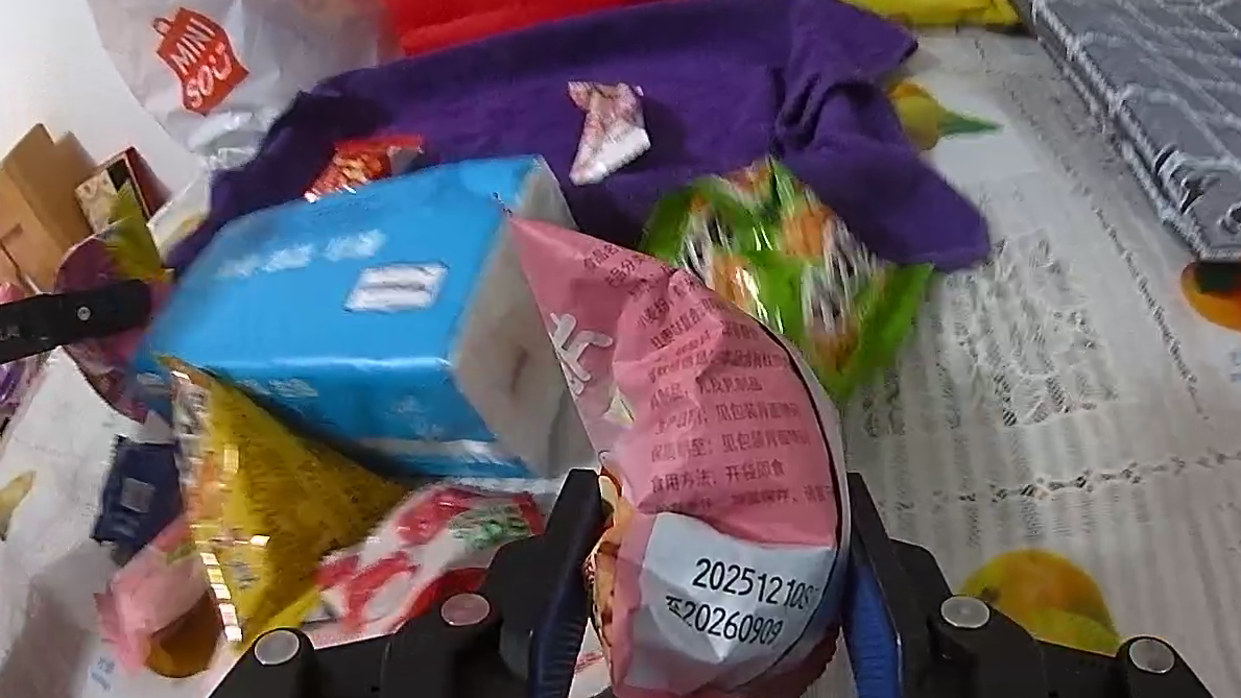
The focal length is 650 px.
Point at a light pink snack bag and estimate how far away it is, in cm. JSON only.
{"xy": [716, 570], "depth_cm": 8.2}
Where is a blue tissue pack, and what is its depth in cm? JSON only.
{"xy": [380, 315], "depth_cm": 14.3}
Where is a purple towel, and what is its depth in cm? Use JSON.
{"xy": [745, 75], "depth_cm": 31.5}
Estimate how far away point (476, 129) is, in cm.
33.8
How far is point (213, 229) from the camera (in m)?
0.265
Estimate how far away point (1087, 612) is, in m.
0.119
